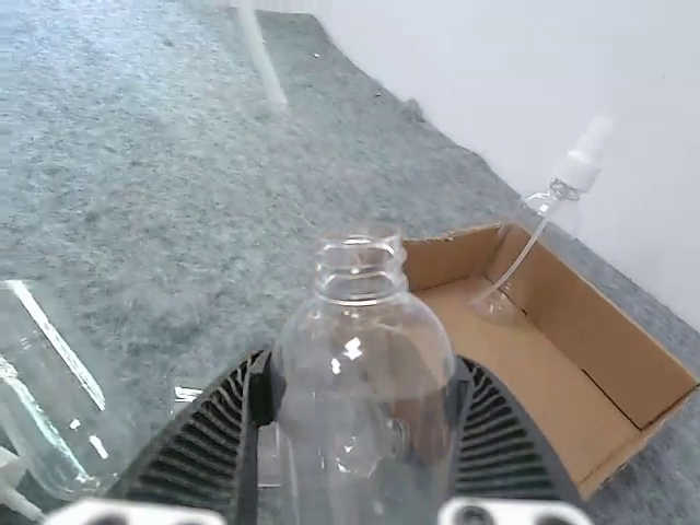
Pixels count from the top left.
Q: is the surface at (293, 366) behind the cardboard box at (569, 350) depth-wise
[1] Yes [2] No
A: 2
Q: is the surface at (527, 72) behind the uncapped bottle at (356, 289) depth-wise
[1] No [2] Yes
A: 2
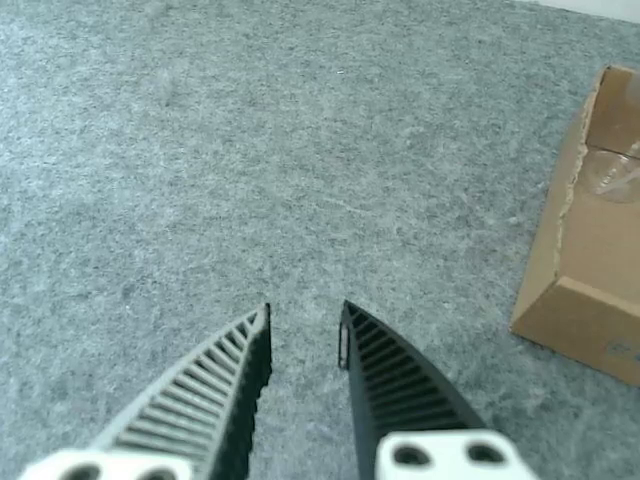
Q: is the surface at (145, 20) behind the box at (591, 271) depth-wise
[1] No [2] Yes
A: 2
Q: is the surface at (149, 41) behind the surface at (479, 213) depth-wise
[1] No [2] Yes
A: 2
